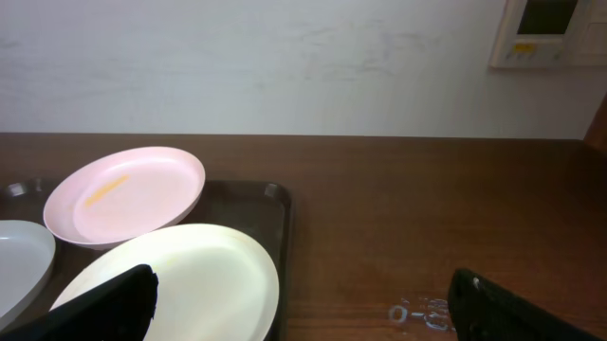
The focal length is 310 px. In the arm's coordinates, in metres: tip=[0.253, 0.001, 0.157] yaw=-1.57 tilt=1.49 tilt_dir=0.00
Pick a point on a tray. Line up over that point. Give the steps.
Tray: pixel (243, 205)
Going straight down, the gripper lands: below the image
Error right in the image ≈ -0.078 m
Error up in the image ≈ 0.273 m
Image right, in the arm's axes = (cos(yaw), sin(yaw)) = (cos(-1.57), sin(-1.57)) = (0.001, -1.000)
Image up, in the arm's axes = (-sin(yaw), cos(yaw)) = (1.000, 0.001)
Move = error right × image right + error up × image up = -0.078 × (0.001, -1.000) + 0.273 × (1.000, 0.001) = (0.273, 0.078) m
Goal = tip + move = (0.253, 0.001) + (0.273, 0.078) = (0.526, 0.079) m
Length of the move = √(0.273² + 0.078²) = 0.284 m
Already lined up (within 0.02 m)? 0.284 ≥ 0.02, so no
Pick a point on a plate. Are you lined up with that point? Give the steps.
Plate: pixel (131, 193)
Going straight down, the gripper lands: below the image
Error right in the image ≈ -0.233 m
Error up in the image ≈ 0.283 m
Image right, in the arm's axes = (cos(yaw), sin(yaw)) = (cos(-1.57), sin(-1.57)) = (0.001, -1.000)
Image up, in the arm's axes = (-sin(yaw), cos(yaw)) = (1.000, 0.001)
Move = error right × image right + error up × image up = -0.233 × (0.001, -1.000) + 0.283 × (1.000, 0.001) = (0.283, 0.233) m
Goal = tip + move = (0.253, 0.001) + (0.283, 0.233) = (0.536, 0.234) m
Length of the move = √(0.283² + 0.233²) = 0.367 m
Lined up (within 0.02 m)? 0.367 ≥ 0.02, so no
